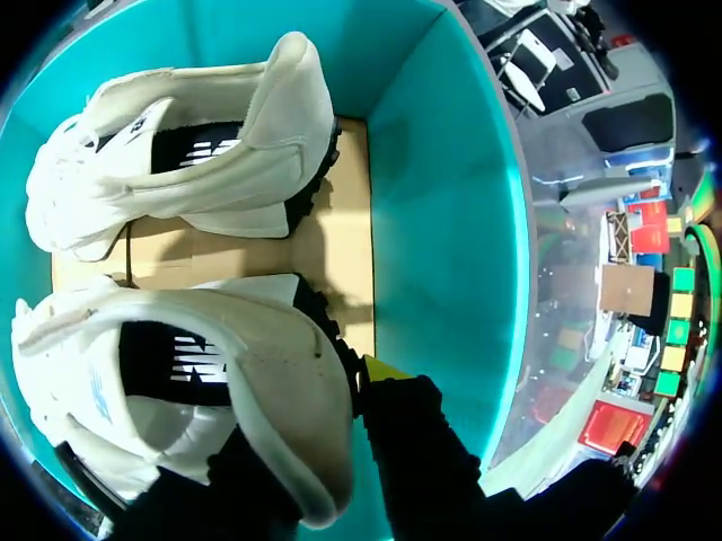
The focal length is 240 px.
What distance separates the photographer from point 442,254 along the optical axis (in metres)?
0.11

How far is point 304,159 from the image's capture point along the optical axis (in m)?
0.10

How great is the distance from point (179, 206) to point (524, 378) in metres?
0.47

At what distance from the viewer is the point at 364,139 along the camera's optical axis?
0.19 meters

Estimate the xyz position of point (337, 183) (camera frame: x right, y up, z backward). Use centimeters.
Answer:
(-1.2, 7.0, -18.6)

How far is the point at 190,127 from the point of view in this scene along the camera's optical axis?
11.0cm

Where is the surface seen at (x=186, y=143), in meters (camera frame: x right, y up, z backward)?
(-0.107, 0.081, -0.110)

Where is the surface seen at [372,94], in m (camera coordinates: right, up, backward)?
(0.016, 0.140, -0.152)

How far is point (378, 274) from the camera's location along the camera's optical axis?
18.5 cm

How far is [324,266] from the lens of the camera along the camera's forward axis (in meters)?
0.18

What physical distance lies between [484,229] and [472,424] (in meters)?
0.09

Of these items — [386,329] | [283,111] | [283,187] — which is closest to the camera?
[283,111]

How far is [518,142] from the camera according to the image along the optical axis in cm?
28.2

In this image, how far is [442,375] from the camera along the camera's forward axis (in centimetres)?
11.0

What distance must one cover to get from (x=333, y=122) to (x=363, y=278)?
0.12 metres

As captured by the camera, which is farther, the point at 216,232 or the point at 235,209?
the point at 216,232

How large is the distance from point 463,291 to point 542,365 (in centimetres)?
41.1

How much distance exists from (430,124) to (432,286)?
8.9cm

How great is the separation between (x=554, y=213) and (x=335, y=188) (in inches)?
16.31

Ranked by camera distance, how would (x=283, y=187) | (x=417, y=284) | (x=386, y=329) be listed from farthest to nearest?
(x=386, y=329) → (x=417, y=284) → (x=283, y=187)

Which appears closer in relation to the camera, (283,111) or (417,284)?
(283,111)

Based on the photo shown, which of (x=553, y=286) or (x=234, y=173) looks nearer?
(x=234, y=173)

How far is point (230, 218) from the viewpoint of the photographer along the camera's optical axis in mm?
136
